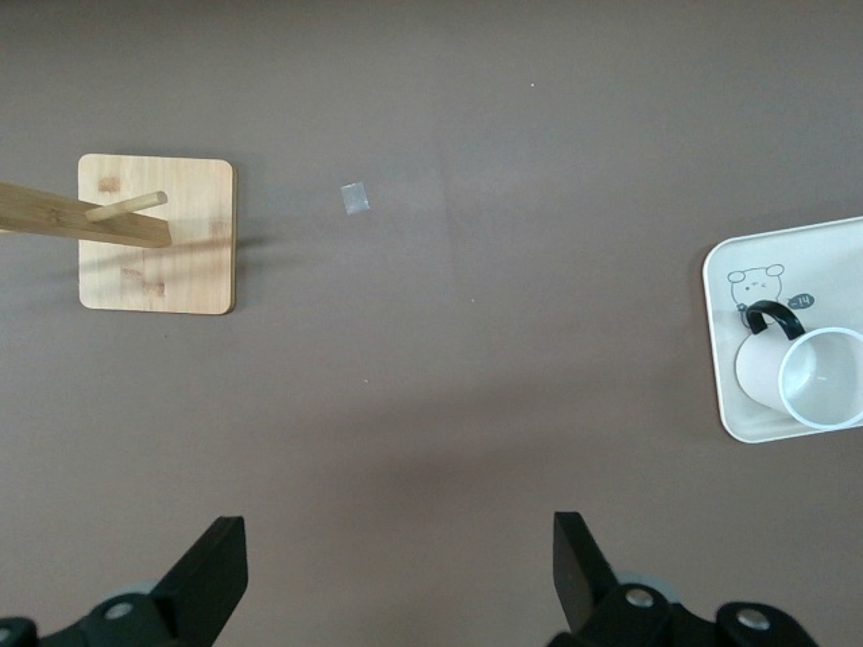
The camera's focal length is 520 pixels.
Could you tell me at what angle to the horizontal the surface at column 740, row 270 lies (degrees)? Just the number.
2

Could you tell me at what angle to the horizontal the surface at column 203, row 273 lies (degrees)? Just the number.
1

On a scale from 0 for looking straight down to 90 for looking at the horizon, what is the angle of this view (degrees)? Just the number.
4

